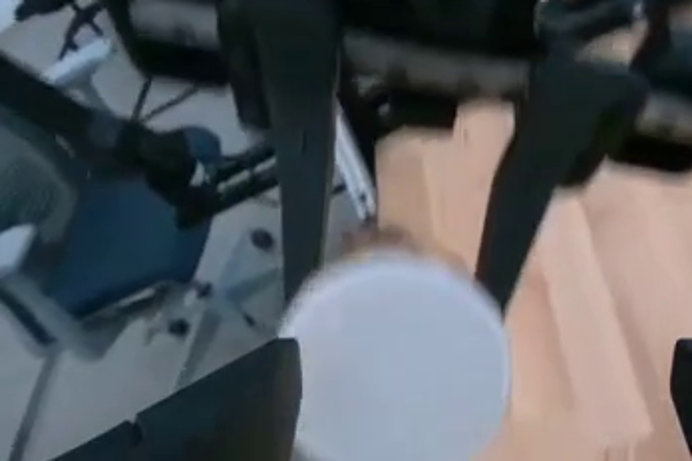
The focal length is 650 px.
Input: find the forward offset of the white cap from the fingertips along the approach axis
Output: about 0.012m
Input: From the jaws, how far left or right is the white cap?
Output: 0.017m left
